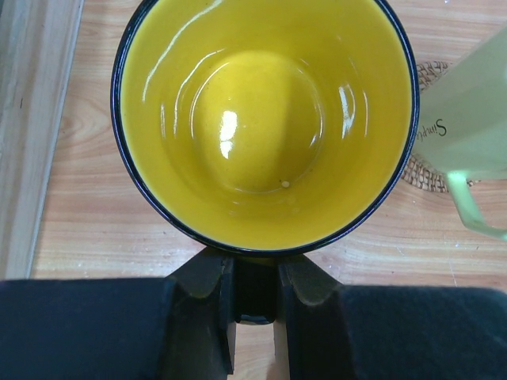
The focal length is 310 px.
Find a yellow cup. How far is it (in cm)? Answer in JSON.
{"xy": [264, 114], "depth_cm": 14.1}
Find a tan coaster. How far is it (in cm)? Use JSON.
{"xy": [416, 174], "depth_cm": 24.2}
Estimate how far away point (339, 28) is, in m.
0.11
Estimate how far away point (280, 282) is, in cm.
8.2
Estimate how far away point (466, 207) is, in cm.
18.5
